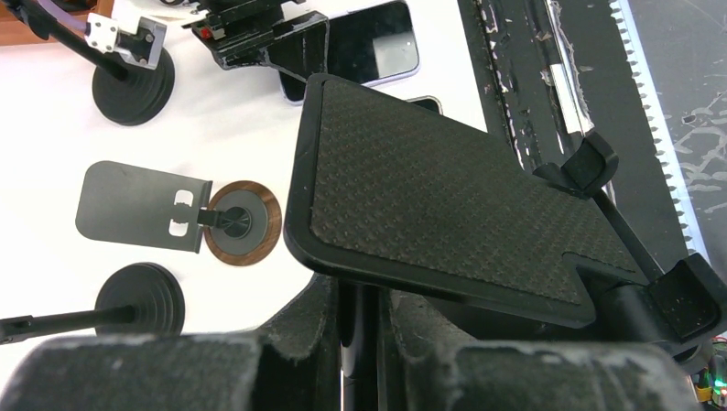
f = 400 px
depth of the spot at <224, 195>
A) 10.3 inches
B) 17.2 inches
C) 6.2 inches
B) 17.2 inches
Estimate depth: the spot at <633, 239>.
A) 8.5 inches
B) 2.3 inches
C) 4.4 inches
C) 4.4 inches
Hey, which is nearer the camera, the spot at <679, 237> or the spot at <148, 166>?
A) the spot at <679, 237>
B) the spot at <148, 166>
A) the spot at <679, 237>
